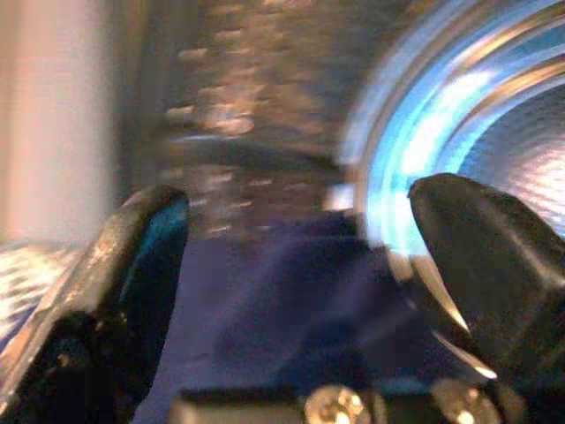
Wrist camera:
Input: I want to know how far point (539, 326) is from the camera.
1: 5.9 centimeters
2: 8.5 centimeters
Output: 1
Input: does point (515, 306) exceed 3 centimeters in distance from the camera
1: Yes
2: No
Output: 1
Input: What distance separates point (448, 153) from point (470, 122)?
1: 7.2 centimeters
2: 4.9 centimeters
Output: 2
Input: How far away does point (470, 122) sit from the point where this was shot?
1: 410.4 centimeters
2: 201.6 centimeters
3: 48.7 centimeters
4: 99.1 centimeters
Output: 3
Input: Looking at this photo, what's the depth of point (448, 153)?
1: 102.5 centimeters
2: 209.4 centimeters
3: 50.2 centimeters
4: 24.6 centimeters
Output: 3
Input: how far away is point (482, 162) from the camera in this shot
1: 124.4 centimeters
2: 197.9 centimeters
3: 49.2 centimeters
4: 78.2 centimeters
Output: 3
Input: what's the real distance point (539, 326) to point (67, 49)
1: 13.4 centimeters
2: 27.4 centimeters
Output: 2
